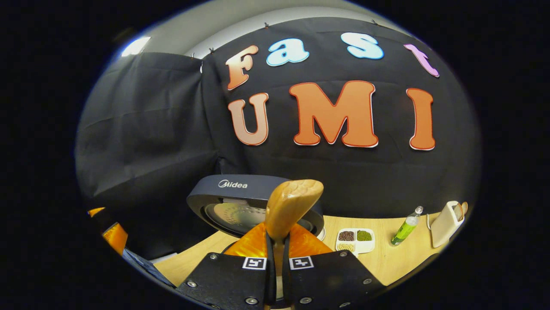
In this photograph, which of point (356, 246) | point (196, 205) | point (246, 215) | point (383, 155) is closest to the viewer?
point (196, 205)

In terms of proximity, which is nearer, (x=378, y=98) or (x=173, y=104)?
(x=378, y=98)

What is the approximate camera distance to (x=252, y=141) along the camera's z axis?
693mm

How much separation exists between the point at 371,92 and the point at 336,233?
643 millimetres

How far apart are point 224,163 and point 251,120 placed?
36.1cm

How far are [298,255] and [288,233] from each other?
0.031m

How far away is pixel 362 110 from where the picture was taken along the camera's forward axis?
41.4 centimetres

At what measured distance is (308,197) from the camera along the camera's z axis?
8.4cm

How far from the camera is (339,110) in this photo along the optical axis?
45.9 centimetres

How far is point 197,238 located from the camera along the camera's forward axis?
33.02 inches

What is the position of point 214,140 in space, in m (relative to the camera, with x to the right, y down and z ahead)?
(-0.402, -0.136, 0.835)

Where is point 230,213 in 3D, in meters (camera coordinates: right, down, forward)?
(-0.074, 0.100, 0.198)

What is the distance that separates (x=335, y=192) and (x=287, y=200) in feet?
1.866

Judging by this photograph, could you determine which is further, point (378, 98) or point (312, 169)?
point (312, 169)

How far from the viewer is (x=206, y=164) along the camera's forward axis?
0.822 m

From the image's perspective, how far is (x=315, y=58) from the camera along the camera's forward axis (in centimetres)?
42.2

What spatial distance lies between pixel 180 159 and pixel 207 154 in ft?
0.608

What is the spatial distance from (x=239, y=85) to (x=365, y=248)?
3.333 ft

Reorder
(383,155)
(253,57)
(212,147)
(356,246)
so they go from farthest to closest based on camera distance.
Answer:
(212,147), (253,57), (383,155), (356,246)

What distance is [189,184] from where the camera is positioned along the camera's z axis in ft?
2.553

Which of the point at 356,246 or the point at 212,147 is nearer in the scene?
the point at 356,246

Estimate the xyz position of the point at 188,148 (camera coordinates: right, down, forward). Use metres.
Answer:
(-0.555, -0.073, 0.751)

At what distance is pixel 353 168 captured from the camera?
19.77 inches
